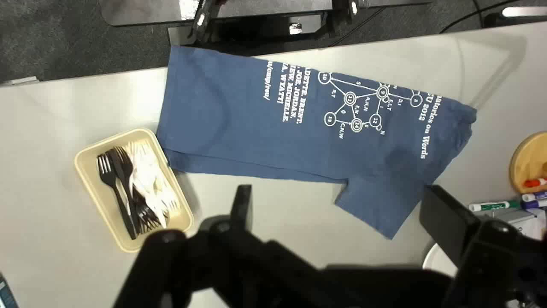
point 419,249 depth from viewpoint:
75.4 cm
point 442,100 distance from lens:
67.7 cm
point 516,234 distance from lens:
11.2 cm
camera range to point 33,41:
119.2 cm
